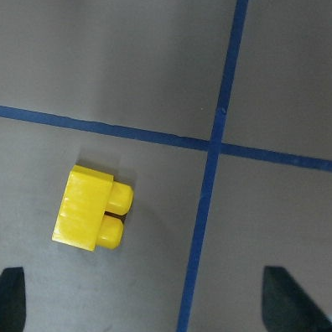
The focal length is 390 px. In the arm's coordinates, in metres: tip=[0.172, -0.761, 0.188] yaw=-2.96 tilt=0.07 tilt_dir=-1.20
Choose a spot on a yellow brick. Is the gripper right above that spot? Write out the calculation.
Yellow brick: pixel (91, 220)
Going straight down, the gripper lands at: (134, 187)
Offset right in the picture ≈ -0.038 m
Offset up in the picture ≈ -0.022 m
Picture right, in the arm's axes = (cos(yaw), sin(yaw)) = (cos(-2.96), sin(-2.96)) = (-0.984, -0.181)
Picture up, in the arm's axes = (-sin(yaw), cos(yaw)) = (0.181, -0.984)
Move = offset right · picture right + offset up · picture up = -0.038 · (-0.984, -0.181) + (-0.022) · (0.181, -0.984) = (0.033, 0.029) m
Goal = tip + move = (0.172, -0.761) + (0.033, 0.029) = (0.205, -0.732) m
Length of the move = √(0.033² + 0.029²) = 0.044 m
Lined up (within 0.02 m)? 0.044 ≥ 0.02, so no
